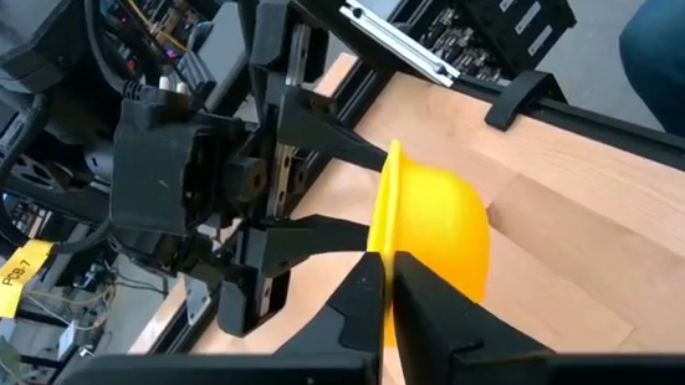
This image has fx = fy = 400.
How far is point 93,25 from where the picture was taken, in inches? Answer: roughly 7.9 in
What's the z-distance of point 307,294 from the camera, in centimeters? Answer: roughly 44.2 cm
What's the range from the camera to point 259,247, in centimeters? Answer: roughly 21.4 cm
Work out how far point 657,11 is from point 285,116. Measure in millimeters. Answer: roughly 534 mm
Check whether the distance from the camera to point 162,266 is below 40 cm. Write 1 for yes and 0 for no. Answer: 0
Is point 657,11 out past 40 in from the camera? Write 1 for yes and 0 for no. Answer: 0
